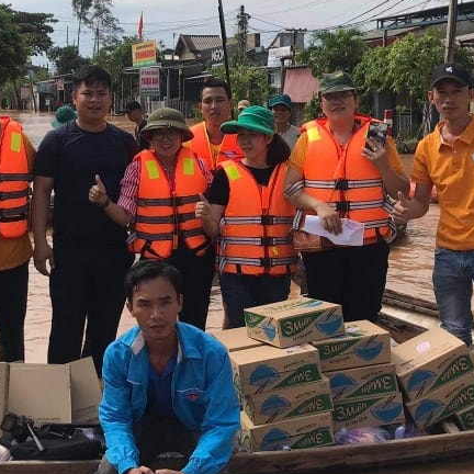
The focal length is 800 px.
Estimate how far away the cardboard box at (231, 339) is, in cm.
391.3
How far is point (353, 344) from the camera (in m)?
3.809
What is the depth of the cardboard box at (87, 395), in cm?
399.4
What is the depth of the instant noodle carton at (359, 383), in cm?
384.8
